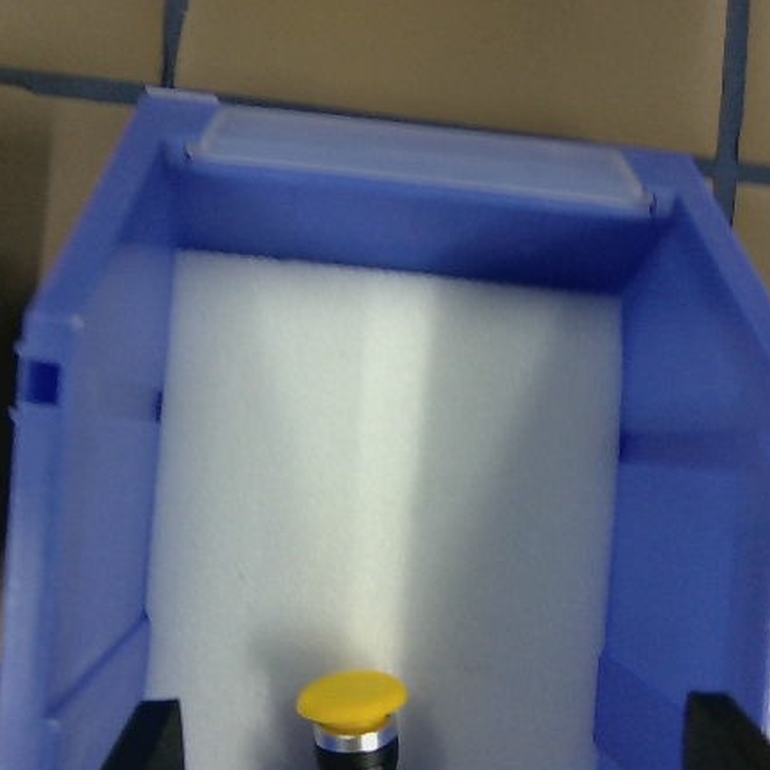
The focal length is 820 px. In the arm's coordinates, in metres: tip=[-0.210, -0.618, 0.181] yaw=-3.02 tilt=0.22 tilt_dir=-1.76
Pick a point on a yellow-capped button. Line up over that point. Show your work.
Yellow-capped button: pixel (351, 740)
Spot straight below the gripper: (376, 612)
Error right in the picture ≈ -0.012 m
Error up in the picture ≈ -0.038 m
Picture right, in the arm's axes = (cos(yaw), sin(yaw)) = (cos(-3.02), sin(-3.02)) = (-0.993, -0.121)
Picture up, in the arm's axes = (-sin(yaw), cos(yaw)) = (0.121, -0.993)
Move = error right × picture right + error up × picture up = -0.012 × (-0.993, -0.121) + (-0.038) × (0.121, -0.993) = (0.007, 0.039) m
Target = tip + move = (-0.210, -0.618) + (0.007, 0.039) = (-0.203, -0.579) m
Distance to move = √(0.007² + 0.039²) = 0.040 m
Lined up before moving (within 0.02 m)? 0.040 ≥ 0.02, so no
